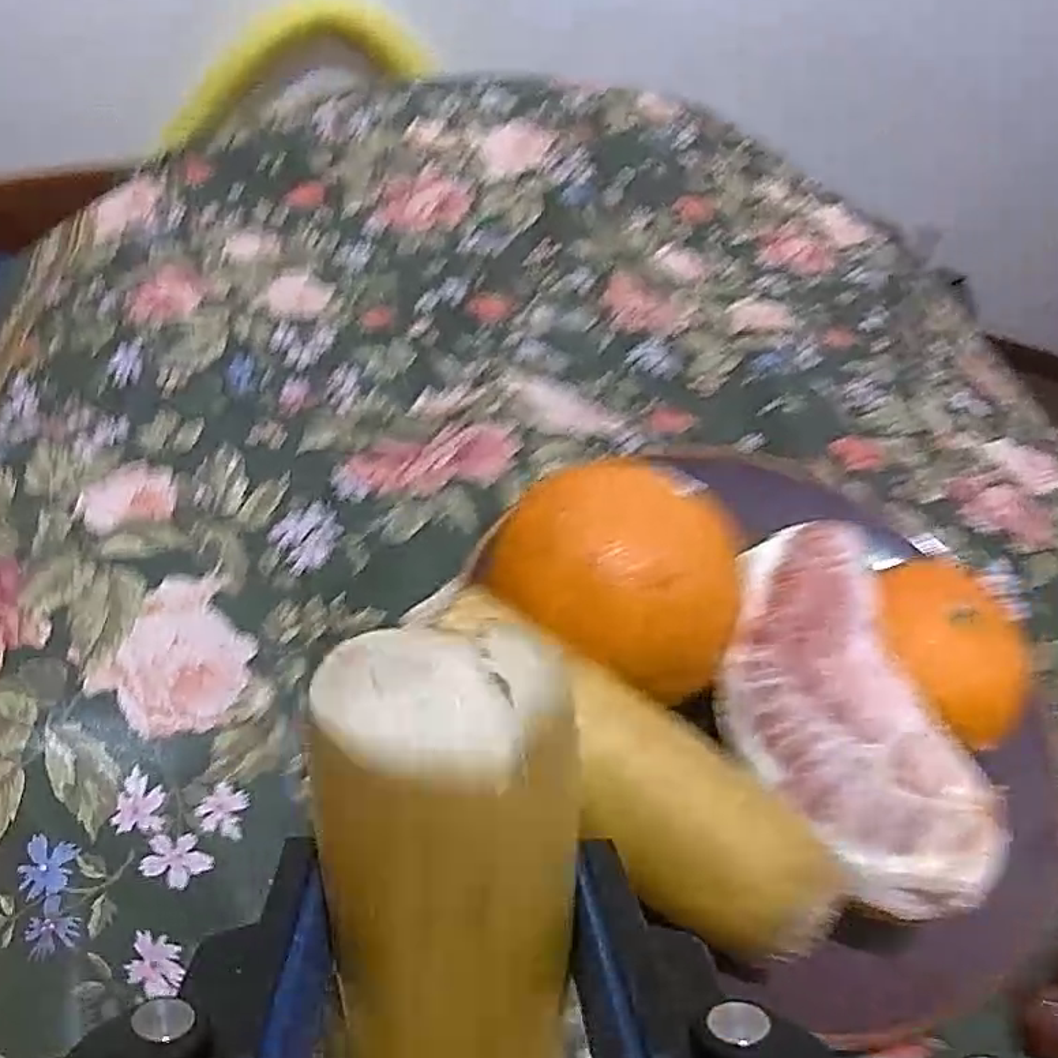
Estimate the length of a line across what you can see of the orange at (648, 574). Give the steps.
Actual size ≈ 5.9 cm
Endpoints: (521, 499), (734, 626)
Size in the image = √((734 − 521)² + (626 − 499)²) = 248 px
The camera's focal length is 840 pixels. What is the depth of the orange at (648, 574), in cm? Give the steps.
Depth = focal length × actual size / size in the image = 840 × 5.9 / 248 = 20.0 cm
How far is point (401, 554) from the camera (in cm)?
24.7
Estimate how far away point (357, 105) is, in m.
0.491
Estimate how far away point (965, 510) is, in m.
0.305
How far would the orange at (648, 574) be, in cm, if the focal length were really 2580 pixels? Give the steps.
Depth = focal length × actual size / size in the image = 2580 × 5.9 / 248 = 61.4 cm
